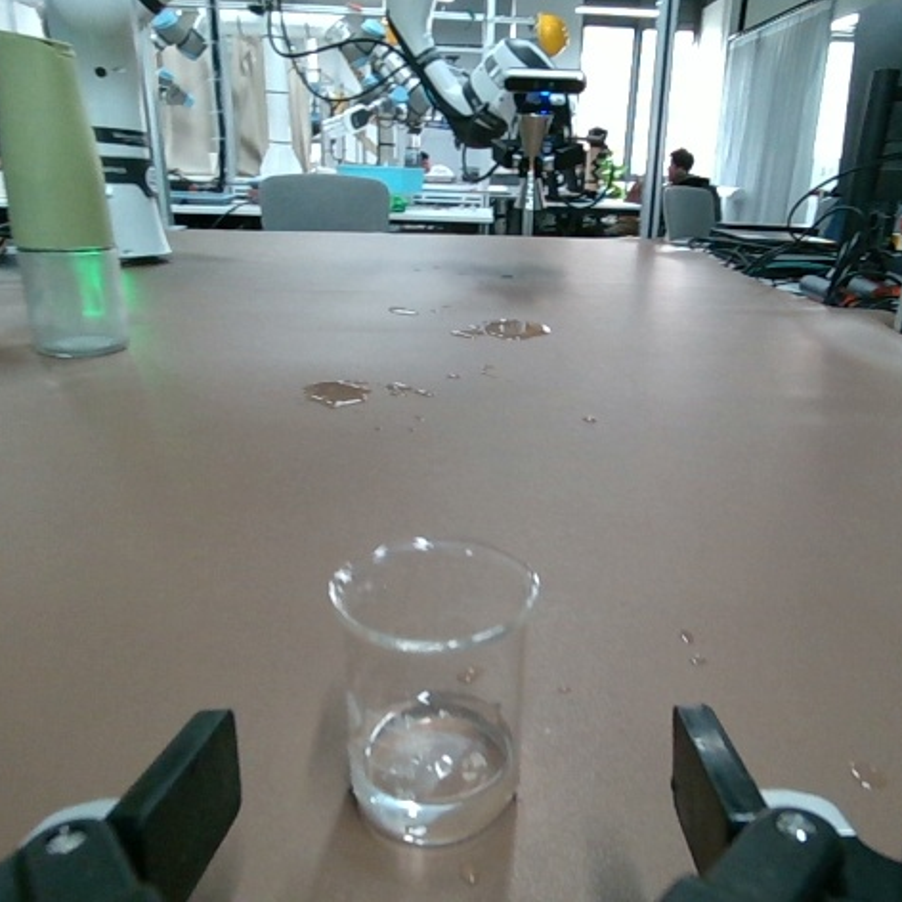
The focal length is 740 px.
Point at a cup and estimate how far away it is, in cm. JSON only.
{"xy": [432, 610], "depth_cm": 18.3}
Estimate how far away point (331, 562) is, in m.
0.303
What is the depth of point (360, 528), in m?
0.334
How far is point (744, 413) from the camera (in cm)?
51.4
